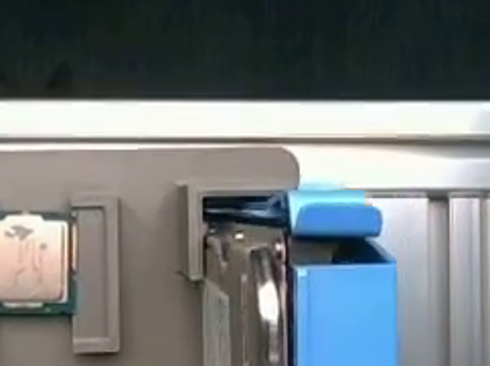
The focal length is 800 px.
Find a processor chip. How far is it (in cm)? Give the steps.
Position in the image: (23, 249)
Edge pixels: (25, 213), (25, 312)
Size in the image = 312 - 213 = 99 px
Real size ≈ 3.6 cm
Distance = focal length * real size / size in the image = 800 * 3.6 / 99 = 29.1 cm
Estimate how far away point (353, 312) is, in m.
0.155
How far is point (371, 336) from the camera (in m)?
0.155
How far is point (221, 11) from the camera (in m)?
1.168
